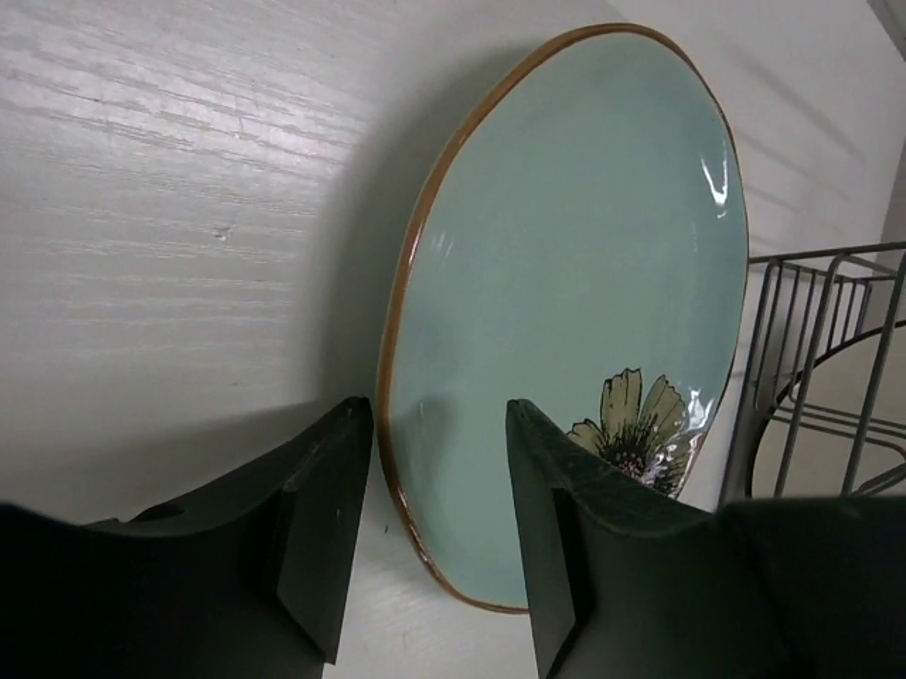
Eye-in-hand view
Input: Say how far the tool tip is from the pale green plate at pixel (581, 283). Answer in meters.
Output: 0.070 m
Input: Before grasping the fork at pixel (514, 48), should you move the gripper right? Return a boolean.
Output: I can't answer that: there isn't a fork in the photo.
